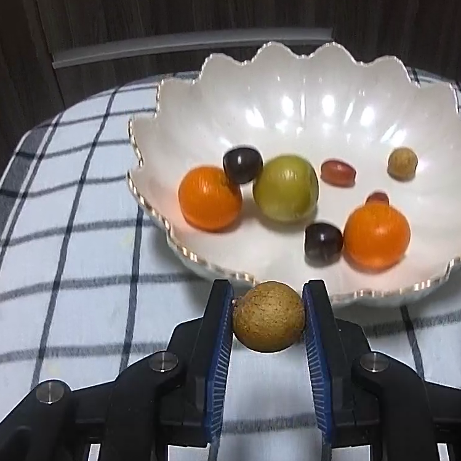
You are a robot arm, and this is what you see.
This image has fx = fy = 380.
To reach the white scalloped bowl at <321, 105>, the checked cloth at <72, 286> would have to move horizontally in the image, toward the right.
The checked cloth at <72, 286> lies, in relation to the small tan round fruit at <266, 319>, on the left side of it in the image.
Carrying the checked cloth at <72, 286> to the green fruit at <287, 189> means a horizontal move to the right in the frame.
